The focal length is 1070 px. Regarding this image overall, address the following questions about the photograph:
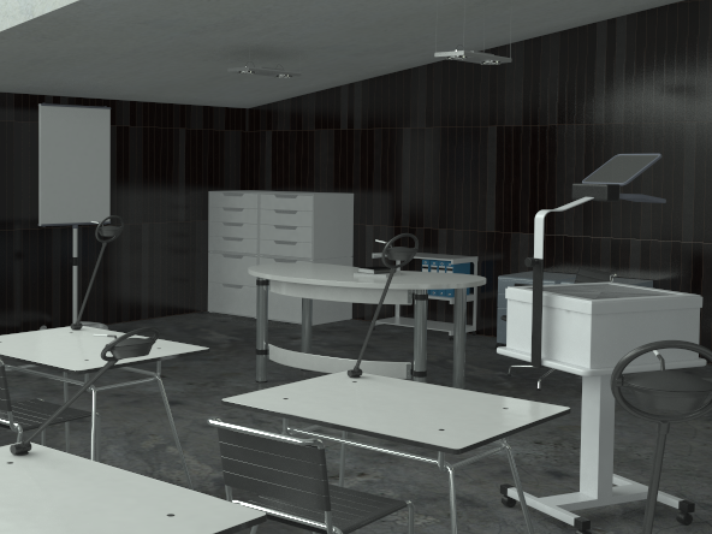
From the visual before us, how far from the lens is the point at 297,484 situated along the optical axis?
3.00 metres

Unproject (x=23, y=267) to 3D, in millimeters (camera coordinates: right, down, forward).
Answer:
(-2704, 10, 8494)

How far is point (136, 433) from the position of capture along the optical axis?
5.61 m

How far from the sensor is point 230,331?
29.8 feet

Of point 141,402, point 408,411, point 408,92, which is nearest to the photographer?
point 408,411

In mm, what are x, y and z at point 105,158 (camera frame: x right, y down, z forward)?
(-2050, -888, 8557)

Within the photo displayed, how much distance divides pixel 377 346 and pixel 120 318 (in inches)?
95.9

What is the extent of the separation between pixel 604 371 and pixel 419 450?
1.57 metres

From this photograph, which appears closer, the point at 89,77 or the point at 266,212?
the point at 89,77

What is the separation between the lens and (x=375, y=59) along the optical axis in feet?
28.8

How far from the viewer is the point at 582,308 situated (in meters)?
4.12

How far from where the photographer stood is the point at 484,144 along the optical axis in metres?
8.98

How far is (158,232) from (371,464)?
16.5 feet

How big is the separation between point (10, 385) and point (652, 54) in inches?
204

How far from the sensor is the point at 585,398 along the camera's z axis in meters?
4.51

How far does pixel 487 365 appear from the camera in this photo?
7828 mm

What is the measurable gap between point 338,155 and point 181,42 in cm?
288

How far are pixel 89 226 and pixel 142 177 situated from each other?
2.42 feet

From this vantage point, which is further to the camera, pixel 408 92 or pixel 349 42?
pixel 408 92

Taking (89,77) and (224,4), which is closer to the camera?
(224,4)

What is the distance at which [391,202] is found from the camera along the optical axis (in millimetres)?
9580

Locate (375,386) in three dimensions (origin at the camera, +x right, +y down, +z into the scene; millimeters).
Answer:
(66, 417, 3788)

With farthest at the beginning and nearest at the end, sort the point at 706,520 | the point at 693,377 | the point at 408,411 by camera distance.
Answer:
1. the point at 706,520
2. the point at 408,411
3. the point at 693,377
